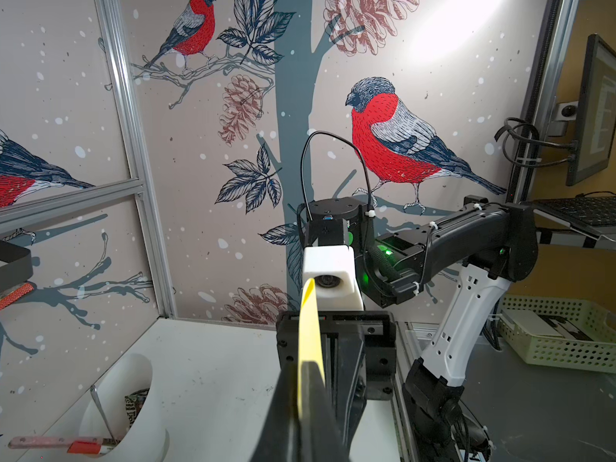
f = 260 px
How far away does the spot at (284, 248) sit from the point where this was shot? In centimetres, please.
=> ~79.8 centimetres
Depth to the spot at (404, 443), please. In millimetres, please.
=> ~516 millimetres
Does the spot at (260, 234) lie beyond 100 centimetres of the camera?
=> no
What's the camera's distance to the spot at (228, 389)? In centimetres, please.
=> ~62.0 centimetres
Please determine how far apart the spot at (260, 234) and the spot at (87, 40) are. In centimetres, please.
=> ~60.6 centimetres
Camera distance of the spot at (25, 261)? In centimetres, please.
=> ~36.4 centimetres
